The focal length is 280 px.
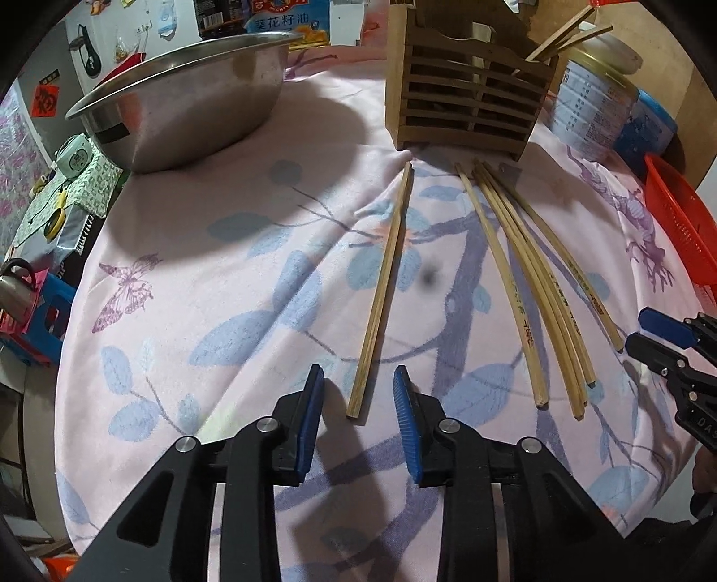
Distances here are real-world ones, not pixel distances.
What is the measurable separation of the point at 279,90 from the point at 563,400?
376mm

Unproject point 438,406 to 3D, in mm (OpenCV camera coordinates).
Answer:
(28, 36, 91)

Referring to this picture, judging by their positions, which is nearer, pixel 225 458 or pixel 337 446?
pixel 225 458

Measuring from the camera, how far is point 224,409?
118 mm

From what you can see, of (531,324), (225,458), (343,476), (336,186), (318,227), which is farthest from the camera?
(336,186)

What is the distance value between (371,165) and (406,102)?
0.064m

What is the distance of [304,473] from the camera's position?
6.6 centimetres

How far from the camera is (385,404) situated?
123 millimetres

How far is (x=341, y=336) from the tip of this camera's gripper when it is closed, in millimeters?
22

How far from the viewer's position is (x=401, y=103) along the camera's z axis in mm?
179

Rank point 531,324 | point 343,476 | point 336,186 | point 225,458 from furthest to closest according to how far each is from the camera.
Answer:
point 336,186 > point 531,324 > point 343,476 > point 225,458

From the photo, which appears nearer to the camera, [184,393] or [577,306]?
[184,393]

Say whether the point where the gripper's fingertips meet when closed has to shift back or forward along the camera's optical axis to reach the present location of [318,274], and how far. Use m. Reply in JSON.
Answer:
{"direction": "forward", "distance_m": 0.025}

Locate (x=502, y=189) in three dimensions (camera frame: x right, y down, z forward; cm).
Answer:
(12.5, -10.2, 20.5)

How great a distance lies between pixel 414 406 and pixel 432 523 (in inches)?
2.68

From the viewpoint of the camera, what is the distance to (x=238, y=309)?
5.66 inches

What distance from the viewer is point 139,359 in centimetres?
12.5

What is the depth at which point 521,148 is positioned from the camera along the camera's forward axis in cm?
21.7

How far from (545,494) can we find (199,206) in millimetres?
256

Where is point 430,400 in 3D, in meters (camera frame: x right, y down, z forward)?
(0.026, 0.035, 0.094)

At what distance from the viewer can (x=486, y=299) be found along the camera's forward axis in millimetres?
151

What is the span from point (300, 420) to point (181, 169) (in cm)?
26.1

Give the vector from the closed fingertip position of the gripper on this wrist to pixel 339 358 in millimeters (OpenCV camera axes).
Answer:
(-10, -8, 3)

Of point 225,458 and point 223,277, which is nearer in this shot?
point 225,458

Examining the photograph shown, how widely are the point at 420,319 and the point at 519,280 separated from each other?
78mm

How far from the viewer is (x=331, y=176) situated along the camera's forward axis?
19.8 cm

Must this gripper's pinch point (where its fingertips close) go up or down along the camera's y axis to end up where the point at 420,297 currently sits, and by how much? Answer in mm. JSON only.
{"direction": "up", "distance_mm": 39}
